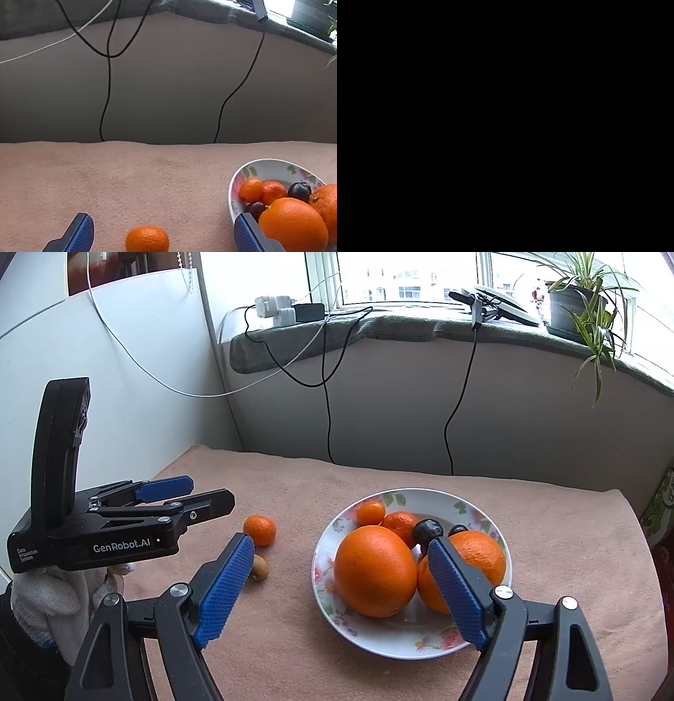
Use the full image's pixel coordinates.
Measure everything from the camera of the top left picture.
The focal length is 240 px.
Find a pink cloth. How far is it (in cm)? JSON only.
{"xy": [13, 198], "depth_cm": 21.7}
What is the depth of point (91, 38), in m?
0.339
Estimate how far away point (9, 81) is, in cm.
35.0
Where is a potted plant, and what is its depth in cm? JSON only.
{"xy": [321, 8], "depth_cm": 42.1}
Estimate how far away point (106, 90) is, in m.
0.403
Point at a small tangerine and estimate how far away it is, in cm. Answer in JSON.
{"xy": [147, 244], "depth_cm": 18.4}
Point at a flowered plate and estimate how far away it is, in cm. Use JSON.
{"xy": [270, 163], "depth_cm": 29.4}
